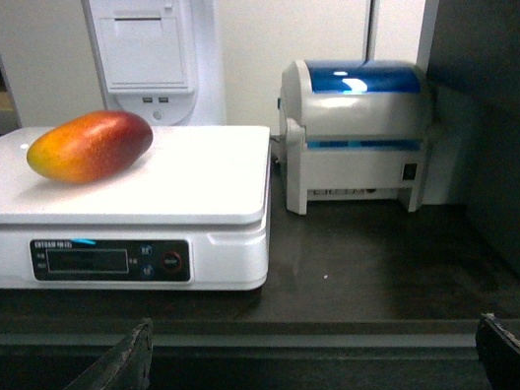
longest side of the mango located at (96, 145) (centimeters): 11.5
the scale located at (90, 233) depth (from camera) (centimeters): 32.2
the mango located at (96, 145) width, estimated (centimeters): 5.8
Euclidean distance the mango located at (96, 145) to the scale located at (90, 233) (centimeters): 8.3
